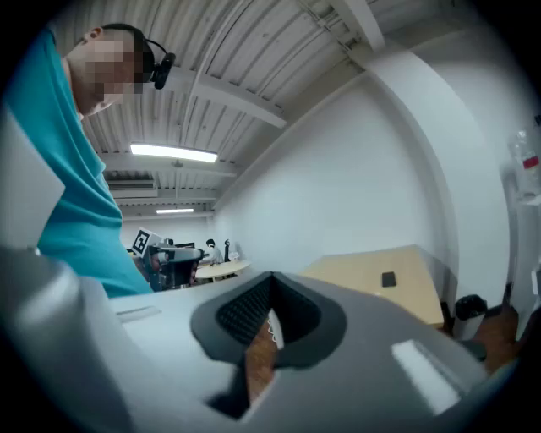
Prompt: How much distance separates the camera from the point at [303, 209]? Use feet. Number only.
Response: 5.7

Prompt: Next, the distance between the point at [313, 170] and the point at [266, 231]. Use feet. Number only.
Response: 4.6

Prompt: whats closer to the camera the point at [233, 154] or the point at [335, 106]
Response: point at [335, 106]

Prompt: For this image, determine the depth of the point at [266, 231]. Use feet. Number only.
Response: 7.9

